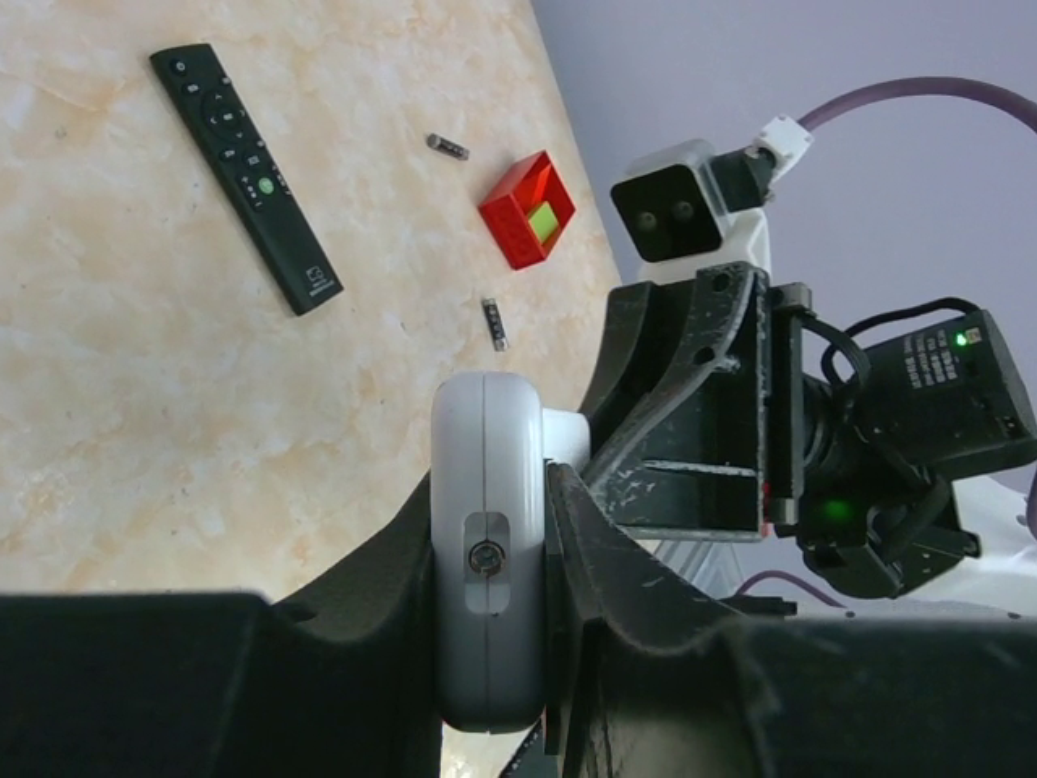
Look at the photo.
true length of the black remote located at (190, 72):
15.2 cm
